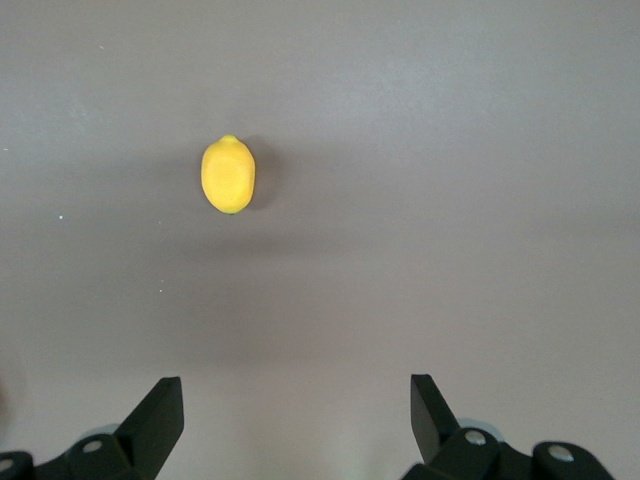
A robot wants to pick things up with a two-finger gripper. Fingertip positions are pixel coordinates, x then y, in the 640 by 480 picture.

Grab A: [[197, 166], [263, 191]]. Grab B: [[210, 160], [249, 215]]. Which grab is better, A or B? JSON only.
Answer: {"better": "A", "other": "finger_hits_object"}

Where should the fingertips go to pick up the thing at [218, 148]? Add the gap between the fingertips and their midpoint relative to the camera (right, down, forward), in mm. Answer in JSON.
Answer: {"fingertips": [[197, 169], [264, 178]], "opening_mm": 79, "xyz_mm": [-108, -80, 458]}

